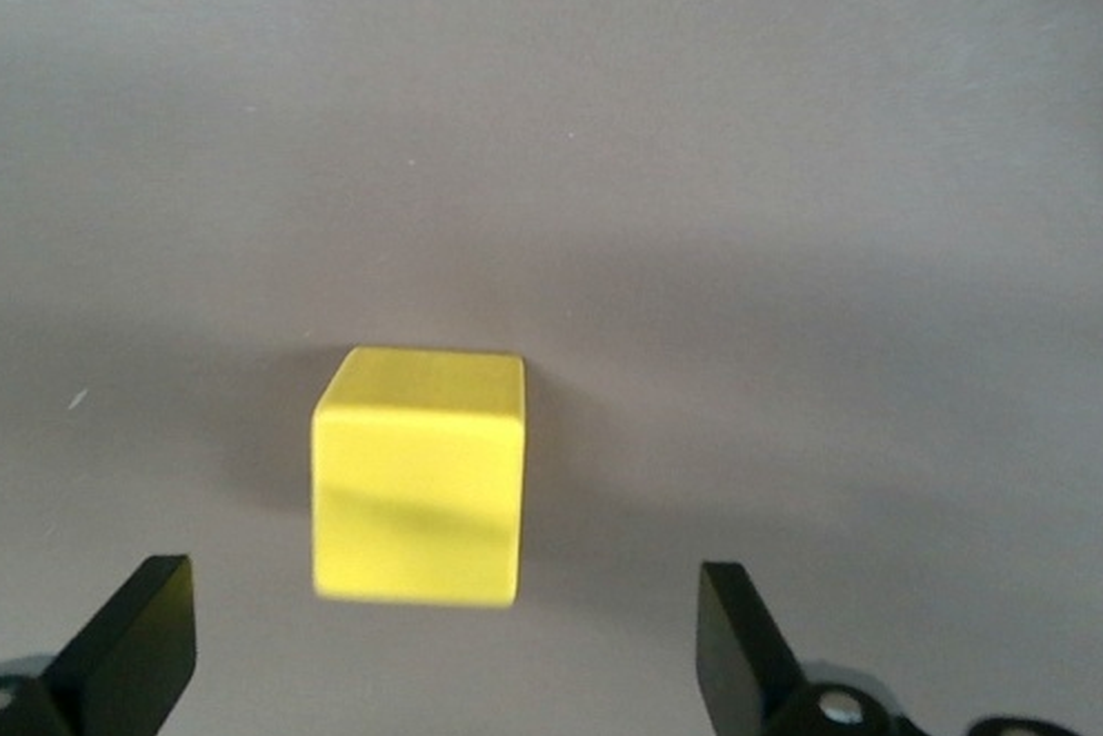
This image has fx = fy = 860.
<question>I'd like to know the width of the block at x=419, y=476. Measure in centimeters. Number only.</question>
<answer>4.9</answer>
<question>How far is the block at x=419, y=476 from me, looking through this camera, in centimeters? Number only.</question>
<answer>19.9</answer>
